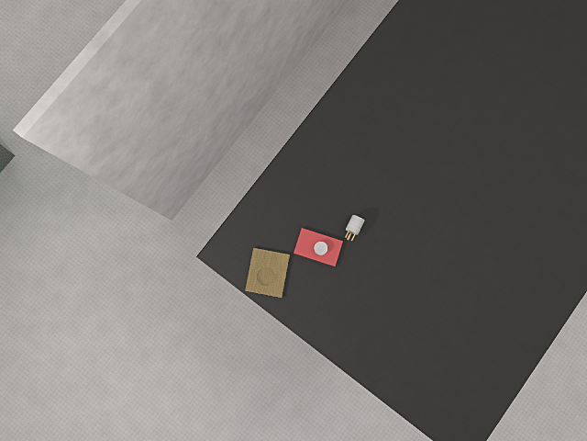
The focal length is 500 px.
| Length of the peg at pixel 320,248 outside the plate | 0.010 m |
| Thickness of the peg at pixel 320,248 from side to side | 0.025 m |
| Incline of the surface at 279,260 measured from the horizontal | 0 degrees |
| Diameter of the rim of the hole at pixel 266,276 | 0.034 m |
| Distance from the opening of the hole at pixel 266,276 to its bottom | 0.006 m |
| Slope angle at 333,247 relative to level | 0 degrees |
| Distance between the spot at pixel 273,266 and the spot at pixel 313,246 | 0.082 m |
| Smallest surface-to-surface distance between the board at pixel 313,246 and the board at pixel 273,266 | 0.007 m |
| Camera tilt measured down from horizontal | 83 degrees |
